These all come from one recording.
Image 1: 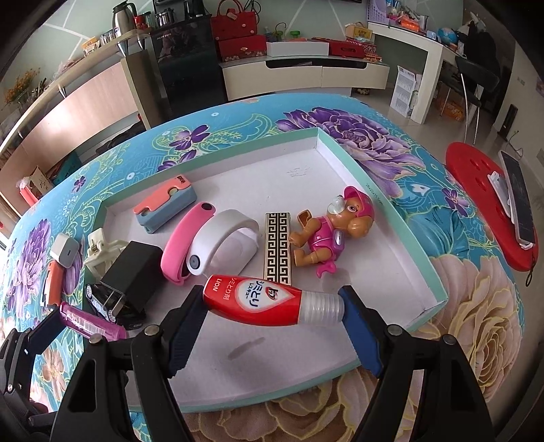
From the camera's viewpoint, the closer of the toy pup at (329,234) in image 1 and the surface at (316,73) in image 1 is the toy pup at (329,234) in image 1.
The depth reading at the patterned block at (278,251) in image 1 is 16 centimetres.
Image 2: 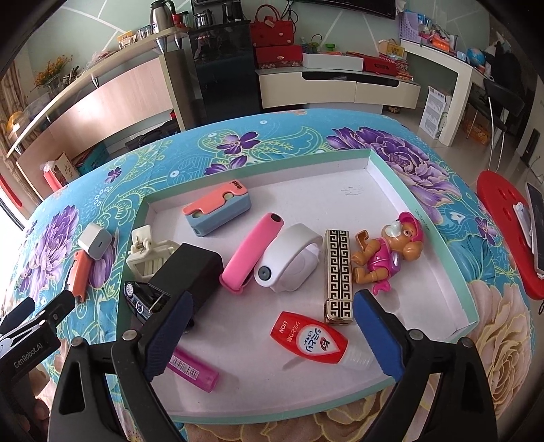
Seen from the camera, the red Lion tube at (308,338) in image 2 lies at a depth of 12 centimetres.
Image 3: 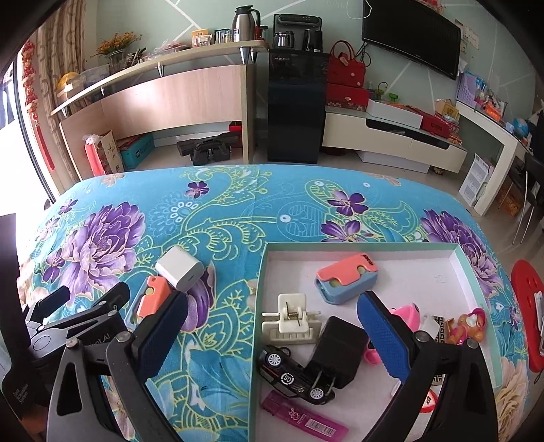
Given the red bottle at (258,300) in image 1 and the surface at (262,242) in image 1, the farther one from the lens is the surface at (262,242) in image 1.
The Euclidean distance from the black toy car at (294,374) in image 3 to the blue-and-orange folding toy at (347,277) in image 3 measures 11 centimetres.
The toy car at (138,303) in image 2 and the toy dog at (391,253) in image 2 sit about 21 centimetres from each other.
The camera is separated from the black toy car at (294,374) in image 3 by 13 centimetres.
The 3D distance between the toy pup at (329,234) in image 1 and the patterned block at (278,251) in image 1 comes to 4 centimetres.
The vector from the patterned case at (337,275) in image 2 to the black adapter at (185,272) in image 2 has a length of 11 centimetres.
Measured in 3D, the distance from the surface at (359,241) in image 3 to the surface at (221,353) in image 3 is 22 centimetres.
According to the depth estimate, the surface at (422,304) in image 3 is 19 centimetres from the camera.
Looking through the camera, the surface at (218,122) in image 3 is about 124 centimetres away.
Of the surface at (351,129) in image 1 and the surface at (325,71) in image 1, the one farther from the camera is the surface at (325,71) in image 1.
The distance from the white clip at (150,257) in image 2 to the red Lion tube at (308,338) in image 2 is 14 centimetres.
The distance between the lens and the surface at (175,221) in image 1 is 20 centimetres.
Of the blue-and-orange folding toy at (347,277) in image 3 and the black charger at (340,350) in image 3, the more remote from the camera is the blue-and-orange folding toy.
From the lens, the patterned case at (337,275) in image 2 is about 15 centimetres away.
